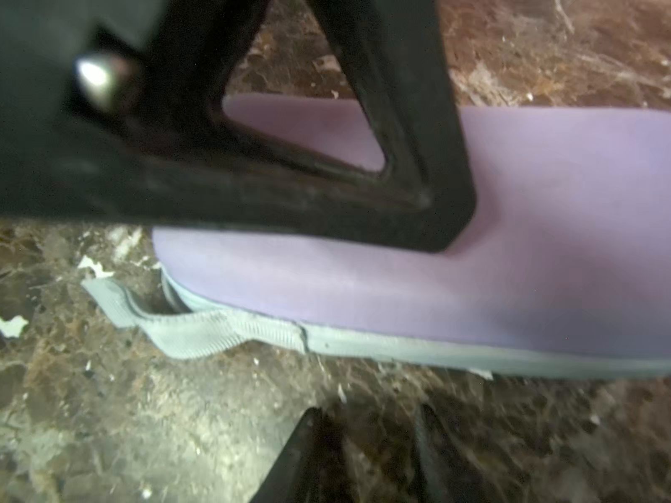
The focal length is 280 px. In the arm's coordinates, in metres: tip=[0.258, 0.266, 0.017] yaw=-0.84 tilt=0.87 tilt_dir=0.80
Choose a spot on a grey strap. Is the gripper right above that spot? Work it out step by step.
Grey strap: pixel (192, 334)
Going straight down, the gripper lands at: (366, 417)
Offset right in the picture ≈ -0.060 m
Offset up in the picture ≈ 0.024 m
Picture right, in the arm's axes = (cos(yaw), sin(yaw)) = (cos(-0.84), sin(-0.84)) = (0.667, -0.745)
Picture up, in the arm's axes = (-sin(yaw), cos(yaw)) = (0.745, 0.667)
Move = offset right * picture right + offset up * picture up = -0.060 * (0.667, -0.745) + 0.024 * (0.745, 0.667) = (-0.022, 0.061) m
New position = tip + move = (0.258, 0.266) + (-0.022, 0.061) = (0.236, 0.327) m
Distance to move = sqrt((-0.022)^2 + 0.061^2) = 0.065 m
Lined up (within 0.02 m)? 0.065 >= 0.02, so no
